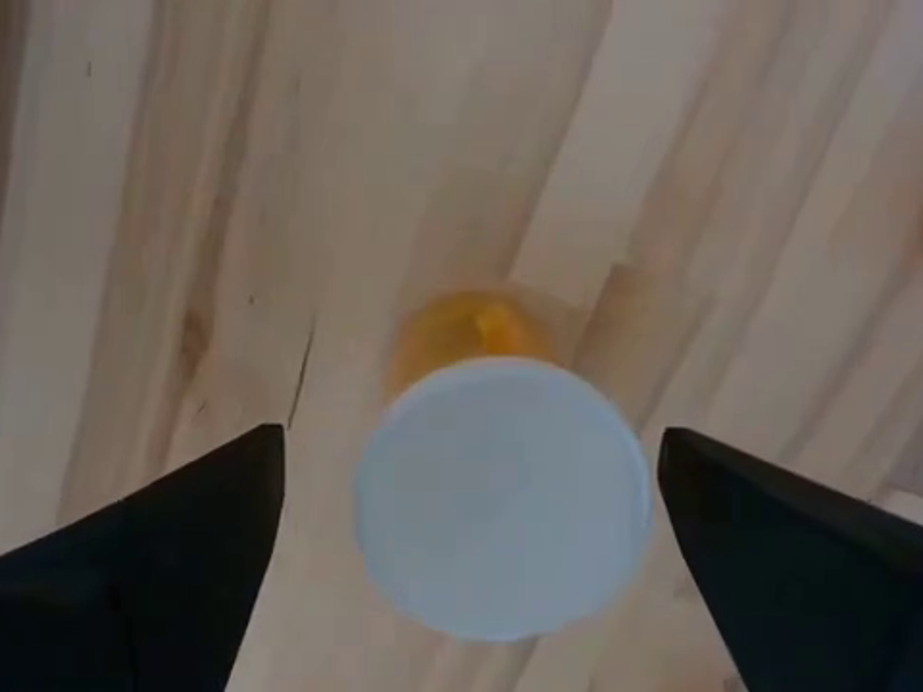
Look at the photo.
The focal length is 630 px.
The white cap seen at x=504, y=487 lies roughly 0.9 in from the fingertips.
